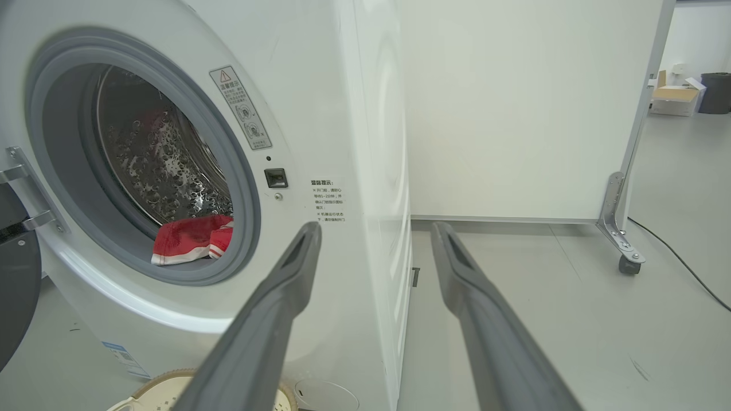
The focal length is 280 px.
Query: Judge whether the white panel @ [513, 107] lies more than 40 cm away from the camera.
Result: Yes
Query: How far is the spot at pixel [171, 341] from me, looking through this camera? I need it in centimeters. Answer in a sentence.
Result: I'd estimate 46.3 cm.
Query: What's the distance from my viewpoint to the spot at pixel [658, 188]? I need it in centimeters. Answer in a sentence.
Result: It's about 115.7 cm away.
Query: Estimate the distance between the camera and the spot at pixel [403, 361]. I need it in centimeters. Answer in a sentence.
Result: Its depth is about 59.2 cm.
